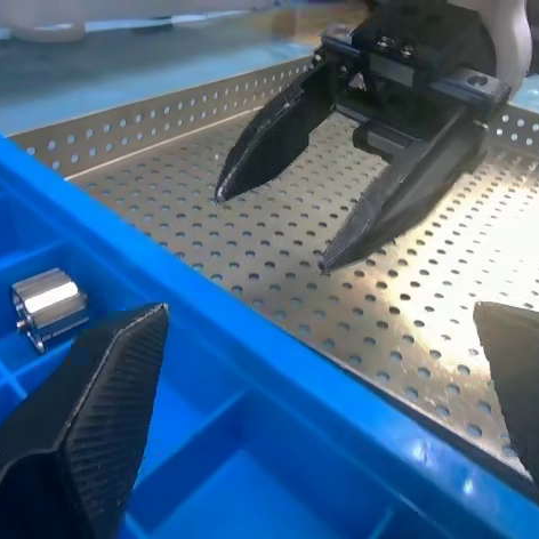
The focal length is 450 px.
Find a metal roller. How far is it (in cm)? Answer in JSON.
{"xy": [49, 303], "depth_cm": 17.9}
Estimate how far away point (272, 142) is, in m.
0.18
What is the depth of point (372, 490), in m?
0.12
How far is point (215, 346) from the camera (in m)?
0.15
